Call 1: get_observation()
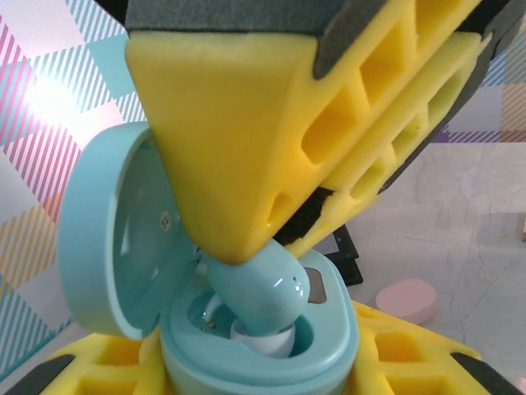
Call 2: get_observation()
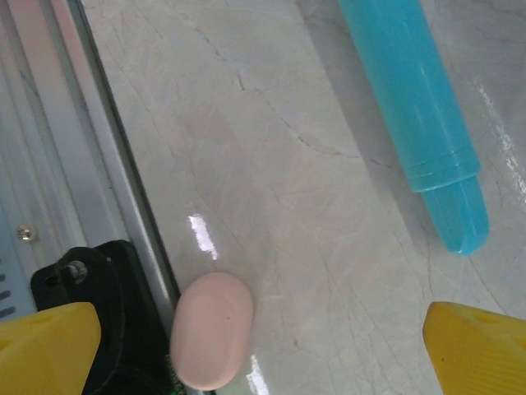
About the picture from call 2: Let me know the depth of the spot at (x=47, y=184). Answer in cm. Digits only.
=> 20.7
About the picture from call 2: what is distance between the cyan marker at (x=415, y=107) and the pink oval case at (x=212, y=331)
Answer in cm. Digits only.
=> 14.7
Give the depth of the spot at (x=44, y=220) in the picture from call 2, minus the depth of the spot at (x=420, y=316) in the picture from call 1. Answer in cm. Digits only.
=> -10.4
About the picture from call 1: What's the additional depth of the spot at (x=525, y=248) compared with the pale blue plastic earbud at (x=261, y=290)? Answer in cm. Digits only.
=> 30.0
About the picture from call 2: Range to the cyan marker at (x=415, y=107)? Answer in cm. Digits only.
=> 14.9
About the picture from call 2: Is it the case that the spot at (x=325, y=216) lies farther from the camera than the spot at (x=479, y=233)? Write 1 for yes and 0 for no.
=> 1
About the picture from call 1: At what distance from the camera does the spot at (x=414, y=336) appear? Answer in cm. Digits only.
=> 6.6
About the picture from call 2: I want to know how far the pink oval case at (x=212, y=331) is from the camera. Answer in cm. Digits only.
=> 16.5
